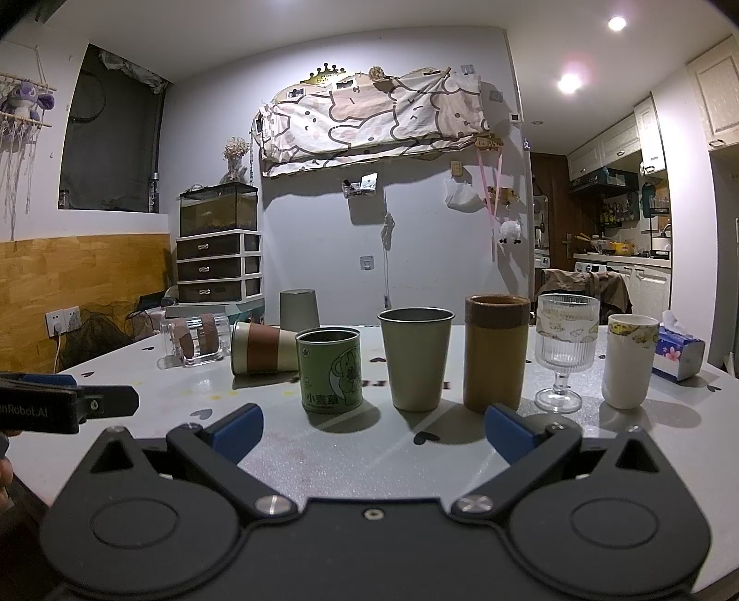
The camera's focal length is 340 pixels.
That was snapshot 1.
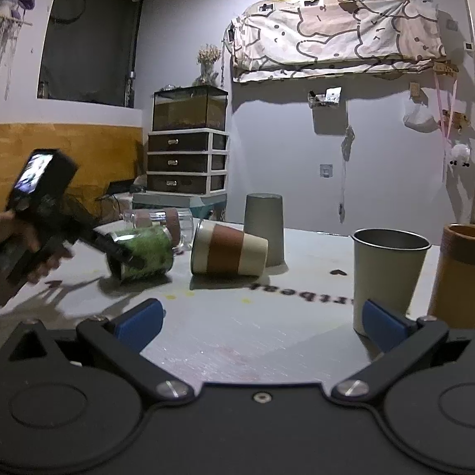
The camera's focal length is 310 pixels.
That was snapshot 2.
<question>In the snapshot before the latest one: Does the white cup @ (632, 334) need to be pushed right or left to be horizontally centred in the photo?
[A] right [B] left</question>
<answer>[B] left</answer>
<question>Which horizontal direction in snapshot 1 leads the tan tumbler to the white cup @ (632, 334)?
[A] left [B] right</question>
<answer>[B] right</answer>
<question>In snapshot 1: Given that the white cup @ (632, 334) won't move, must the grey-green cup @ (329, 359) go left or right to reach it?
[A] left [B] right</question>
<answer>[B] right</answer>
